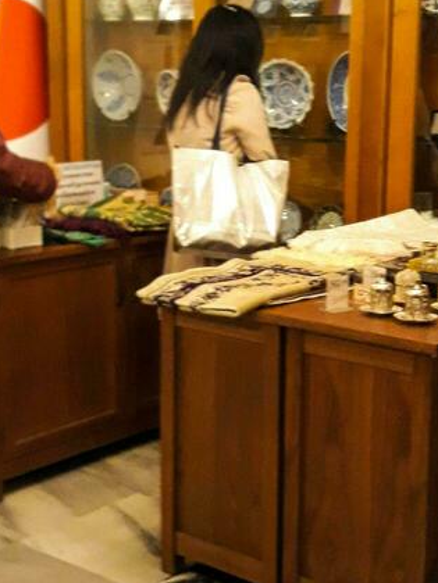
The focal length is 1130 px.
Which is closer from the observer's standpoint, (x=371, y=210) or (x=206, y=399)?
(x=206, y=399)

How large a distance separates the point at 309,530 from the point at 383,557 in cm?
19

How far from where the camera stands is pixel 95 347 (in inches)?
138

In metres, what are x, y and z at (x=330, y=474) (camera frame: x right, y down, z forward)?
(0.24, 0.39, 2.42)

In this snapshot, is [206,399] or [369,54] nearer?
[206,399]

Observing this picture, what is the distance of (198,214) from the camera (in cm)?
289

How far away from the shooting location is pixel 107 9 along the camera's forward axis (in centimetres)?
418

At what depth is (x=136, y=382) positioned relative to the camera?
366 cm

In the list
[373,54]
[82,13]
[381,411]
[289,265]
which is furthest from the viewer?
[82,13]

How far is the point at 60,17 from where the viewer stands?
420 cm

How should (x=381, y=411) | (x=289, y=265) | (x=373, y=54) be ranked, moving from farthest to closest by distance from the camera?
(x=373, y=54) > (x=289, y=265) > (x=381, y=411)

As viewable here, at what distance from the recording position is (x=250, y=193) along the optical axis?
286cm

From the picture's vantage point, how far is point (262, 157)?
10.1 feet

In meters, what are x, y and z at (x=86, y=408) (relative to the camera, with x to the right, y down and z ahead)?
(-0.41, 0.36, 3.51)

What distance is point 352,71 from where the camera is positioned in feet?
11.0

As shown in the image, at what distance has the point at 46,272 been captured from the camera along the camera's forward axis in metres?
3.29

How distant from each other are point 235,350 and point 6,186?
90 cm

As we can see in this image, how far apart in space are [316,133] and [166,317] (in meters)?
1.26

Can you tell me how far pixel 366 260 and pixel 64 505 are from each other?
1166 mm

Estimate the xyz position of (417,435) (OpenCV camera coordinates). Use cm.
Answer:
(40, 29, 224)

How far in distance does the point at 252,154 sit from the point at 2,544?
1236mm

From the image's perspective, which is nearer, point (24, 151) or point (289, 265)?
point (289, 265)

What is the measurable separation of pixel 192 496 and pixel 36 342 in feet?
2.73
